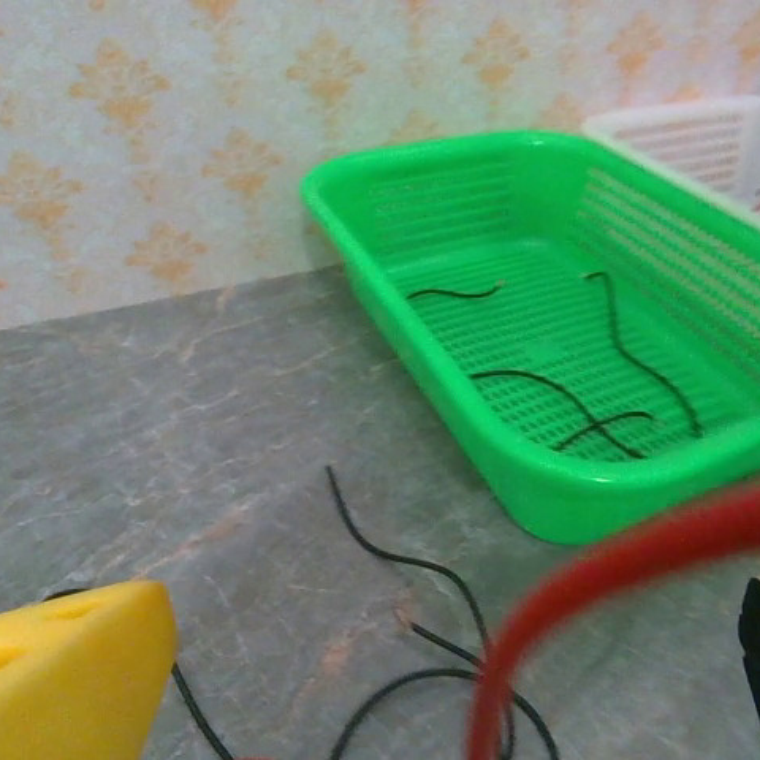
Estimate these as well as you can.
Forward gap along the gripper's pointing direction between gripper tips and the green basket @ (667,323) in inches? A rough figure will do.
15 inches

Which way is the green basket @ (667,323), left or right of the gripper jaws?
Right

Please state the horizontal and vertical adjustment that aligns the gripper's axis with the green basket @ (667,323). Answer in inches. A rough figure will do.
6 inches to the right; 4 inches down

